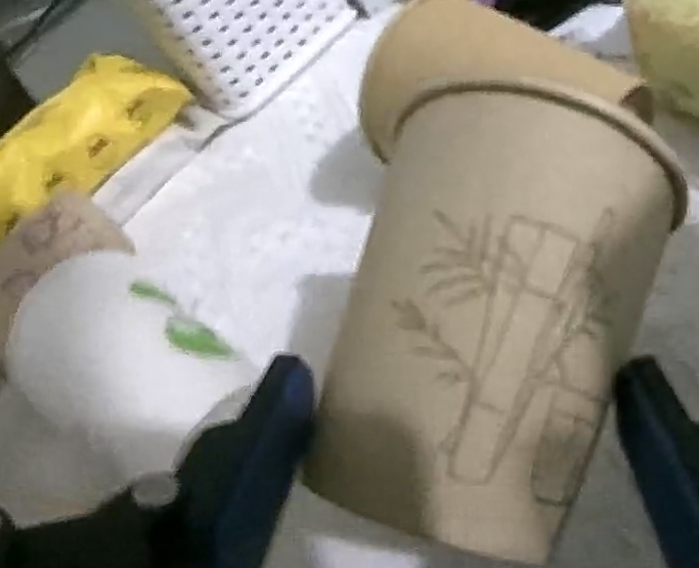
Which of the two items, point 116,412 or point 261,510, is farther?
point 116,412

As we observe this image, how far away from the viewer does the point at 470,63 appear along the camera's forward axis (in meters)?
0.176

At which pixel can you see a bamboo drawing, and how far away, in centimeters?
(506, 331), 10.2 centimeters

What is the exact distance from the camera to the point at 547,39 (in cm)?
18.1

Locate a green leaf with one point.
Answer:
[200, 339]

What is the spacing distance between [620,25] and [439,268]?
0.674 ft

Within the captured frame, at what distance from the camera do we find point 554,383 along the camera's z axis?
10.1 centimetres

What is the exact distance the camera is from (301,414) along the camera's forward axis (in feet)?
0.376

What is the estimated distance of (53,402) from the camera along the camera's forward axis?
0.183 meters

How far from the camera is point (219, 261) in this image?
272 millimetres

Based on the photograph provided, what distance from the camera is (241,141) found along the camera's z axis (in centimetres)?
31.8

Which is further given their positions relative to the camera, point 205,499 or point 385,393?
point 385,393

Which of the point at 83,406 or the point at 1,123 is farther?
the point at 1,123

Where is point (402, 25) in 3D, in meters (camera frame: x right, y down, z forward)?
(0.016, -0.084, 0.191)

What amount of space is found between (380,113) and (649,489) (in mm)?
147

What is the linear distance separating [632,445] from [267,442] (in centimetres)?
6.2

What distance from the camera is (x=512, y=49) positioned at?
17.5 centimetres

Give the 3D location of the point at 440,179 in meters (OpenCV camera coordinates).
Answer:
(0.017, -0.019, 0.114)

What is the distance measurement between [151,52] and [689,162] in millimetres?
303
